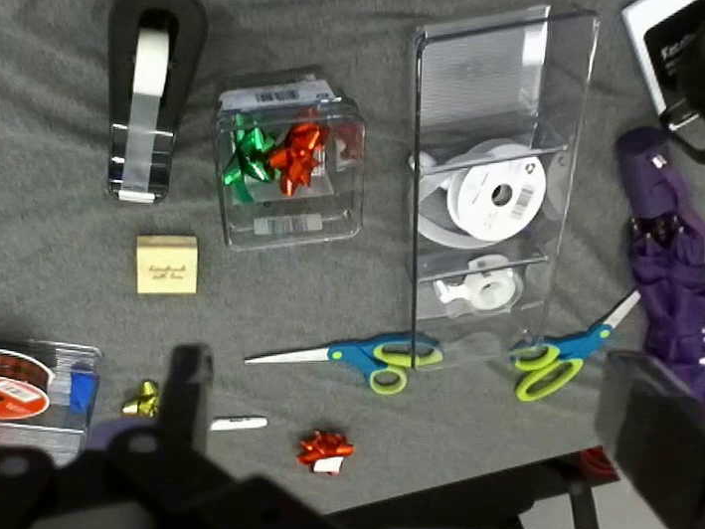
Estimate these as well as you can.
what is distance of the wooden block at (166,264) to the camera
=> 626 millimeters
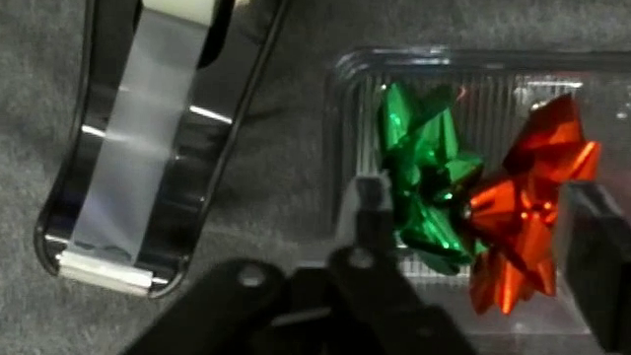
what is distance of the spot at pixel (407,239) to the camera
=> 192 millimeters
